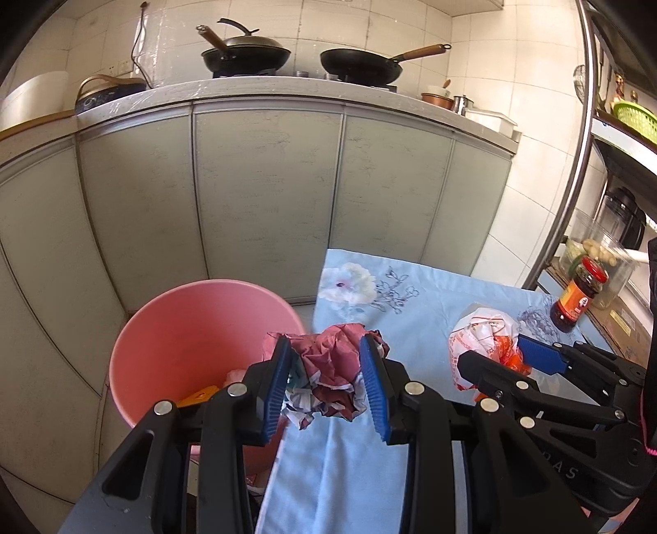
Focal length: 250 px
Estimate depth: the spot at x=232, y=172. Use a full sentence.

The range from the camera to the spot at x=232, y=172 is 597 millimetres.

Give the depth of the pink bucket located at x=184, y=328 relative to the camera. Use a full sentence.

In camera coordinates, the pink bucket located at x=184, y=328 has a depth of 317 millimetres.

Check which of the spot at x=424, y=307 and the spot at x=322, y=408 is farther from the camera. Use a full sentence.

Seen from the camera, of the spot at x=424, y=307 and the spot at x=322, y=408 the further one is the spot at x=424, y=307.

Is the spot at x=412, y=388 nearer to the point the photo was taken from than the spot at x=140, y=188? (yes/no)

Yes.

